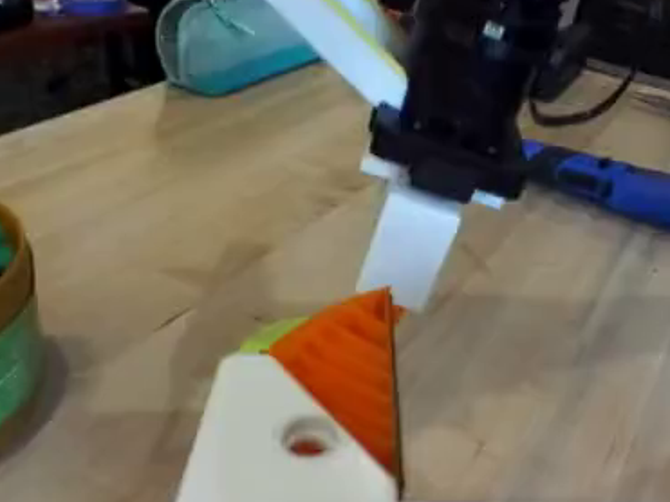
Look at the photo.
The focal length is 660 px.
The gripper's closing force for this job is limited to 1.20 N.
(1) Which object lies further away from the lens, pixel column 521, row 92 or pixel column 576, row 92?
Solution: pixel column 576, row 92
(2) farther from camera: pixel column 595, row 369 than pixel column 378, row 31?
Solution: yes
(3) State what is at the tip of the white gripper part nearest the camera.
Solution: An orange, wedge-shaped piece with a ridged surface is at its tip.
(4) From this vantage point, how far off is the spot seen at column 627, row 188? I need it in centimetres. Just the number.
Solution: 55.2
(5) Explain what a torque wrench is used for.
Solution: A torque wrench is used to tighten a bolt or nut to a specific torque.
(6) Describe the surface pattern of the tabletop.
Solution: The tabletop has a light brown wood grain with a few darker streaks.
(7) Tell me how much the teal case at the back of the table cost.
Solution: I can't tell what the teal case cost from a photo.
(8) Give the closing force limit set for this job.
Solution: 1.20 N
